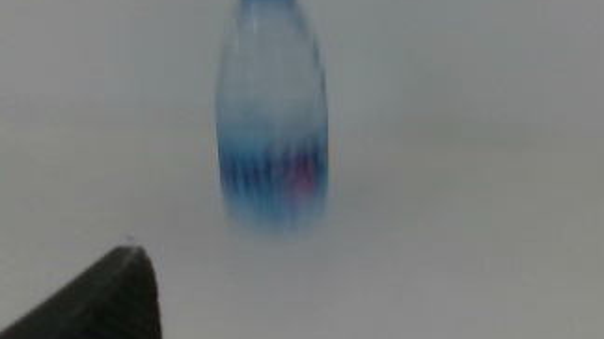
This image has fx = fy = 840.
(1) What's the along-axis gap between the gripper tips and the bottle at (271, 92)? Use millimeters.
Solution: Around 345 mm forward.
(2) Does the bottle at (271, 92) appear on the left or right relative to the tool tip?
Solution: Pretty sure it's left.
